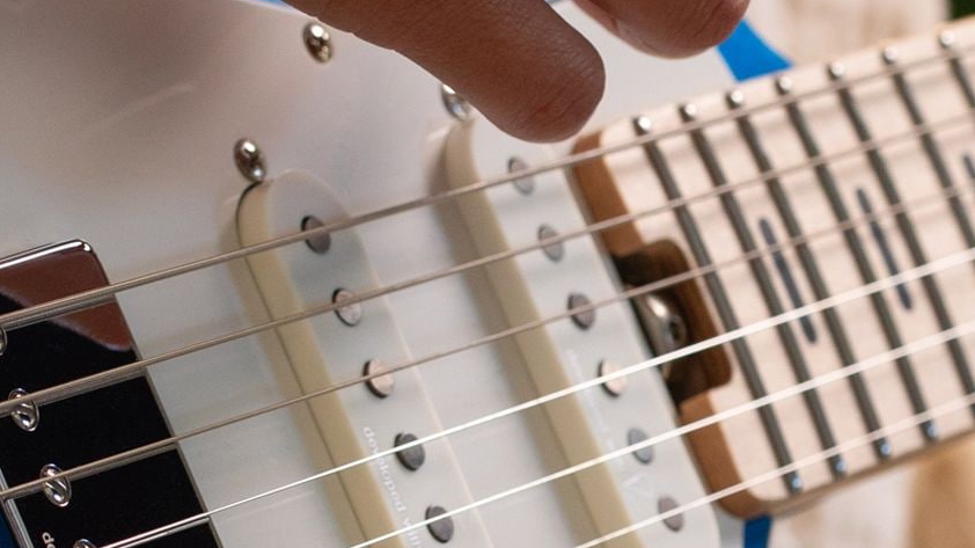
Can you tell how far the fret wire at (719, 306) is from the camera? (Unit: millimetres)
Around 315 millimetres.

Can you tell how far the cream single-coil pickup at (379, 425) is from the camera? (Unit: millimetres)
Around 282 millimetres.

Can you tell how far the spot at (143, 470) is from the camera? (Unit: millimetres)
Around 261 millimetres.

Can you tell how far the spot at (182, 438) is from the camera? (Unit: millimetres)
Around 263 millimetres.

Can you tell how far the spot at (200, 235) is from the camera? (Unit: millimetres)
Around 280 millimetres.

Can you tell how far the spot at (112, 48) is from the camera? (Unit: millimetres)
Around 278 millimetres.

